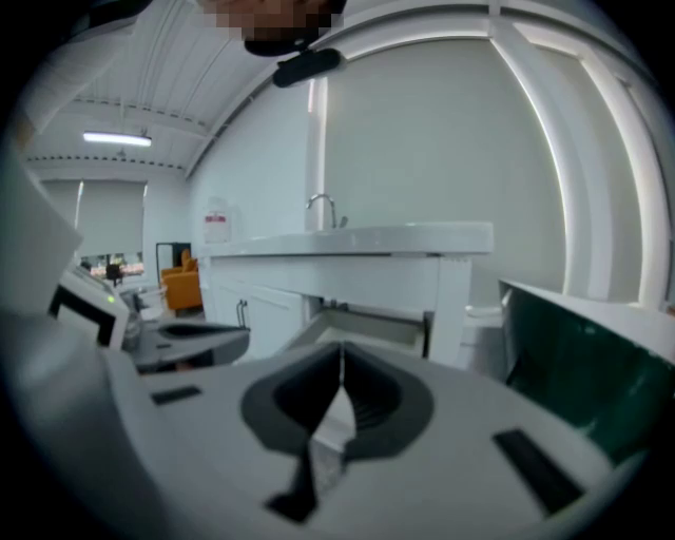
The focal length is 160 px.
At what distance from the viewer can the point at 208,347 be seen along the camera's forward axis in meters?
0.101

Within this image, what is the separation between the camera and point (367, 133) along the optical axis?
2.843ft

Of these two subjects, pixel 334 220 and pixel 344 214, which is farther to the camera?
pixel 344 214

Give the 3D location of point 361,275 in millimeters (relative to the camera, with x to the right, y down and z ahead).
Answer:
(36, 19, 291)

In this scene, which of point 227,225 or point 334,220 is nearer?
point 334,220

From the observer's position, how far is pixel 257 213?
118.5 centimetres

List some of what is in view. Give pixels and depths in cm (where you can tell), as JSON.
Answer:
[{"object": "dark green tub", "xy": [585, 354]}, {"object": "drawer", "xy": [369, 328], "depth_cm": 36.8}]

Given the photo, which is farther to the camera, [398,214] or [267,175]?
[267,175]

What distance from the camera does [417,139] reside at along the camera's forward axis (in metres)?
0.735

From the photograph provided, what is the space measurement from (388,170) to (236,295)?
1006 millimetres

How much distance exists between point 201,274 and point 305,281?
1643 millimetres

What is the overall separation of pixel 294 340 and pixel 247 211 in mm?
1373

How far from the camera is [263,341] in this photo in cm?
48.1

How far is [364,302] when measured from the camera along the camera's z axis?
11.57 inches

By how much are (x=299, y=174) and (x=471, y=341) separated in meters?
1.353

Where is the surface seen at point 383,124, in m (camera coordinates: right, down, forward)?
(0.269, -0.906, 0.810)

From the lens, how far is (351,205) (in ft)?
3.209

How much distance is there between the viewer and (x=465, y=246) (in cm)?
20.3
